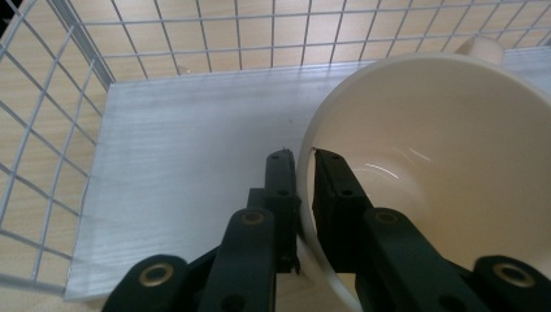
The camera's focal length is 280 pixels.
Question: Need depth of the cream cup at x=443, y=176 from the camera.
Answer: 16.7 centimeters

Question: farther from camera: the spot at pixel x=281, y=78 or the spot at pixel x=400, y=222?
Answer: The spot at pixel x=281, y=78

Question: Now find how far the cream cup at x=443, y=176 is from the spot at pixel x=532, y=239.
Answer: 6.0 centimeters

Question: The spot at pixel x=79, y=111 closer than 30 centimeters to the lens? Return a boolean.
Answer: True

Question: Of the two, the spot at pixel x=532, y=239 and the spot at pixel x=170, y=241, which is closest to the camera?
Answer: The spot at pixel x=532, y=239

